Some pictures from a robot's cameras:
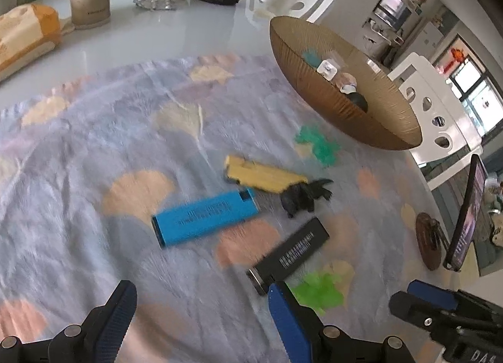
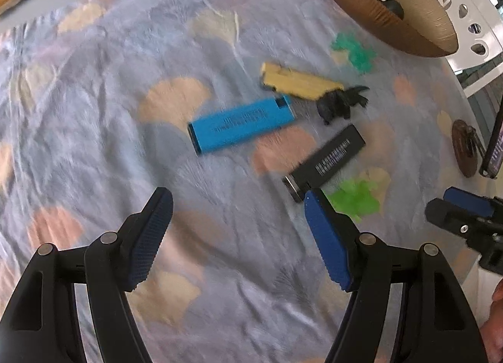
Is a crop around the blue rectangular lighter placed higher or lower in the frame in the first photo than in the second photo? lower
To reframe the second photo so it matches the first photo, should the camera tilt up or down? up
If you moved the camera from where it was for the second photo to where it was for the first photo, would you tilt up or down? up
